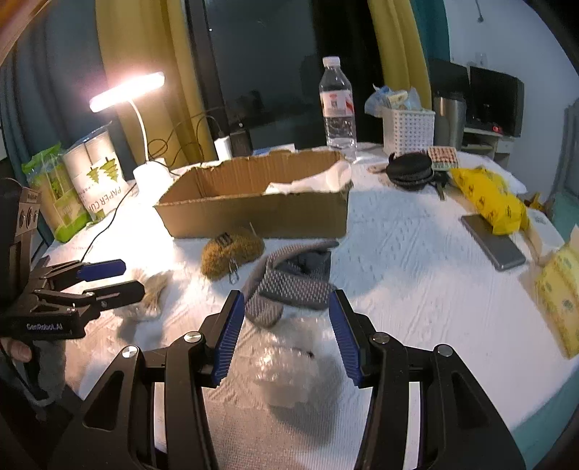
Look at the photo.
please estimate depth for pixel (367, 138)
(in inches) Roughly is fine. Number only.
39

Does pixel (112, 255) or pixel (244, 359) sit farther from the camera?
pixel (112, 255)

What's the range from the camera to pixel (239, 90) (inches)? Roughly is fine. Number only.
30

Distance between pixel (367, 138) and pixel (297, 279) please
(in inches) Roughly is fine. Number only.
41

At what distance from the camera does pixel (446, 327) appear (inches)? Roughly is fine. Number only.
6

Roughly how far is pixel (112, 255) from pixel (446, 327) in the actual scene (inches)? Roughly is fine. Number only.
19

